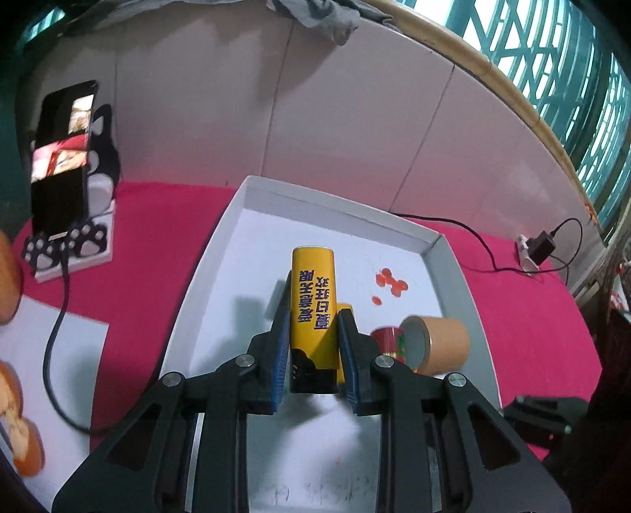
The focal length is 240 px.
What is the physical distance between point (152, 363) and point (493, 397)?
27.7 centimetres

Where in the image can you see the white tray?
(454, 268)

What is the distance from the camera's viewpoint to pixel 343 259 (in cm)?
25.4

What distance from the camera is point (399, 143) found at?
0.273 metres

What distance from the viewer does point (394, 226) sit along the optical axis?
0.913ft

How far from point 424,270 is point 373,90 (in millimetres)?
224

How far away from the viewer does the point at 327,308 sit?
11.6 centimetres

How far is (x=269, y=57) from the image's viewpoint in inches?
7.09

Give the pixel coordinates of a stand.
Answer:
(100, 191)

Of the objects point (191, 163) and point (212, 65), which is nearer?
point (212, 65)

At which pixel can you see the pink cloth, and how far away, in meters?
(158,257), 0.192 meters

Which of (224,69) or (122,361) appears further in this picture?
(224,69)

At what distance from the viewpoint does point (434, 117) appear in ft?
0.809

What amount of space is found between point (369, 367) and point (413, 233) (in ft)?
0.791

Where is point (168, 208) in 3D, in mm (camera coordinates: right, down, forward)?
(-163, -57, 236)

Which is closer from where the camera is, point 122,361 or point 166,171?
point 122,361

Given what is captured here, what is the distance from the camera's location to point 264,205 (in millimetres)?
259

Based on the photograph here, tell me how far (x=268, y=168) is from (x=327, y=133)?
0.083m

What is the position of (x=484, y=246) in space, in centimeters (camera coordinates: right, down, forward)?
(33.8, -2.4, 39.0)

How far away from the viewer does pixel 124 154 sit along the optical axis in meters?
0.216

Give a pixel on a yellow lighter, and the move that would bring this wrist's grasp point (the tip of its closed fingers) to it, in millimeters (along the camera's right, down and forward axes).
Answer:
(314, 312), offset (1, -9, -15)
